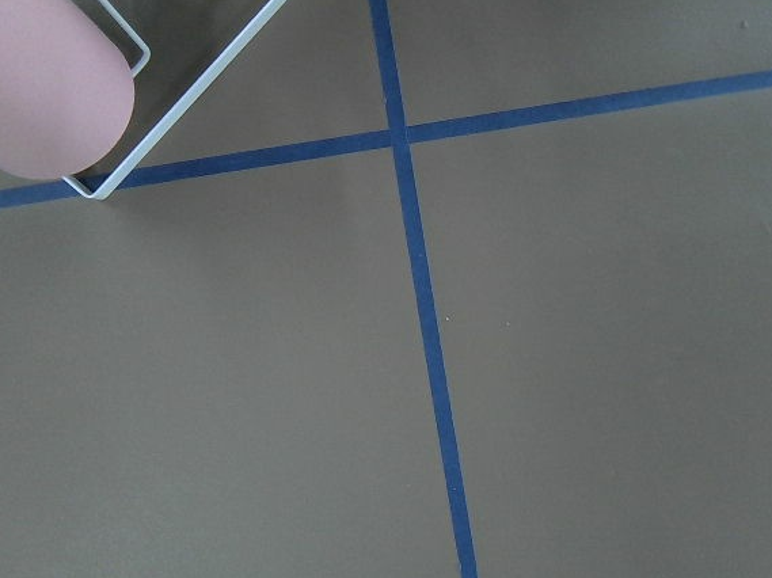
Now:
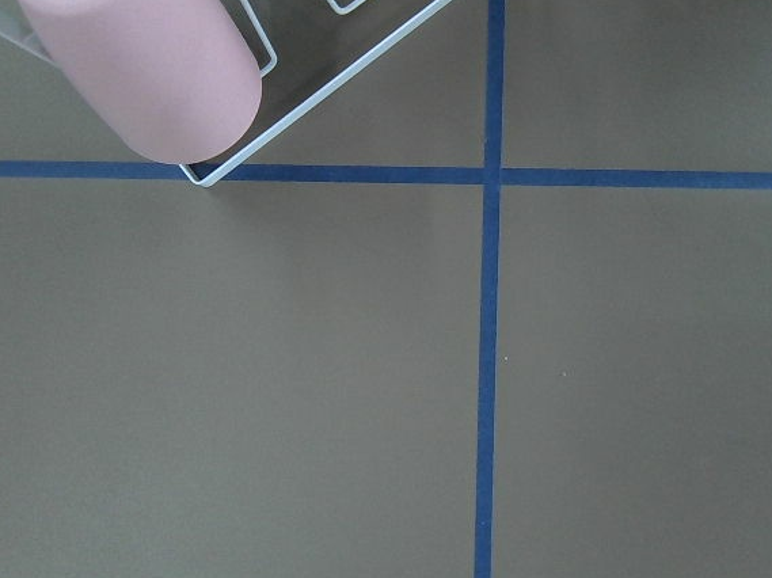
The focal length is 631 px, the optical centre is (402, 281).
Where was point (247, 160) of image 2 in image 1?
[140, 164]
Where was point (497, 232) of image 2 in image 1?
[414, 193]
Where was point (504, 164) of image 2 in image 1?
[409, 122]
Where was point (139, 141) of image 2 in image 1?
[6, 161]
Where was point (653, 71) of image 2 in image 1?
[541, 1]
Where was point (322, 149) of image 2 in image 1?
[217, 139]
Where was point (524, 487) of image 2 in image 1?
[489, 444]
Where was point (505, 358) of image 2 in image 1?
[446, 319]
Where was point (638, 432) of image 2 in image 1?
[590, 367]
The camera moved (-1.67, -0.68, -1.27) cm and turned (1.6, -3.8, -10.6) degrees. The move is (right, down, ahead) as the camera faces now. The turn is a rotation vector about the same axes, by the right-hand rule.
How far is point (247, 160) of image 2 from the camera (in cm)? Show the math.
Same point in image 1: (140, 164)
Lens distortion: small
Corrected for the turn = (140, 164) rotated by (-1.6, 3.8, 10.6) degrees = (212, 144)
Disparity in x = 212 − 247 = -35 px
Pixels from centre = 212 − 402 = -190 px
Depth = (focal length × move right − pixels from centre × move ahead) ÷ disparity = (631 × (-1.67) − (-190) × (-1.27)) ÷ (-35) = (-1053.77 − 241.3) ÷ (-35) = -1295.07 ÷ (-35) = 37.0 cm
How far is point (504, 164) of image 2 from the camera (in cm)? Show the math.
Same point in image 1: (409, 122)
Lens distortion: small
Corrected for the turn = (409, 122) rotated by (-1.6, 3.8, 10.6) degrees = (478, 148)
Disparity in x = 478 − 504 = -26 px
Pixels from centre = 478 − 402 = 76 px
Depth = (focal length × move right − pixels from centre × move ahead) ÷ disparity = (631 × (-1.67) − 76 × (-1.27)) ÷ (-26) = (-1053.77 − (-96.52)) ÷ (-26) = -957.25 ÷ (-26) = 36.8 cm
